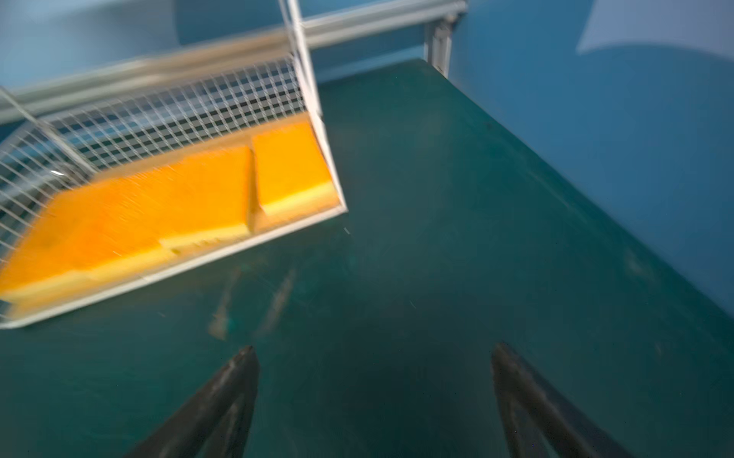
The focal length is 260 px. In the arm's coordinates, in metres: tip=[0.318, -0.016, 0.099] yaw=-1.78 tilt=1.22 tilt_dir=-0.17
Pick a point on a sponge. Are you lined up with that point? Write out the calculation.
Sponge: pixel (294, 178)
Where the gripper would land if lowered vertically: (382, 400)
Error right in the image ≈ -0.077 m
Error up in the image ≈ 0.168 m
Image right, in the arm's axes = (cos(yaw), sin(yaw)) = (cos(-1.78), sin(-1.78)) = (-0.208, -0.978)
Image up, in the arm's axes = (-sin(yaw), cos(yaw)) = (0.978, -0.208)
Move = error right · image right + error up · image up = -0.077 · (-0.208, -0.978) + 0.168 · (0.978, -0.208) = (0.180, 0.040) m
Goal = tip + move = (0.318, -0.016) + (0.180, 0.040) = (0.498, 0.024) m
Length of the move = √(0.180² + 0.040²) = 0.184 m
Lined up (within 0.02 m)? 0.184 ≥ 0.02, so no
